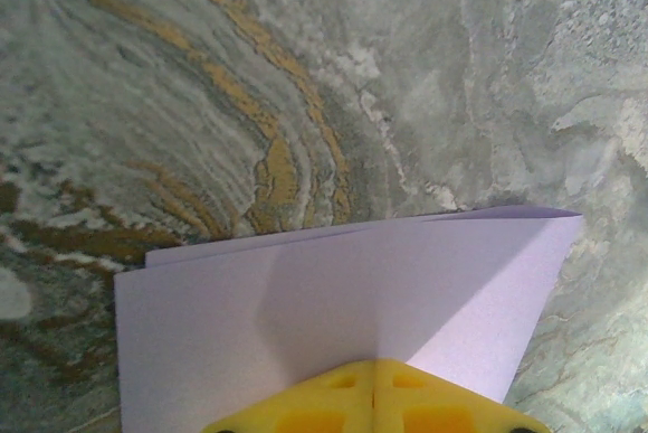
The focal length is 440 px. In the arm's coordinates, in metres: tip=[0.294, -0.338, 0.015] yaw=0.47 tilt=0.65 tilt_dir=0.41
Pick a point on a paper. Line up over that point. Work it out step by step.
Paper: pixel (442, 295)
Where the gripper would land: (366, 381)
Error right in the image ≈ 0.019 m
Error up in the image ≈ 0.015 m
Image right, in the arm's axes = (cos(yaw), sin(yaw)) = (cos(0.47), sin(0.47)) = (0.892, 0.453)
Image up, in the arm's axes = (-sin(yaw), cos(yaw)) = (-0.453, 0.892)
Move = error right · image right + error up · image up = 0.019 · (0.892, 0.453) + 0.015 · (-0.453, 0.892) = (0.010, 0.022) m
Goal = tip + move = (0.294, -0.338) + (0.010, 0.022) = (0.304, -0.316) m
Length of the move = √(0.010² + 0.022²) = 0.024 m
Lined up before the move (within 0.02 m)? 0.024 ≥ 0.02, so no
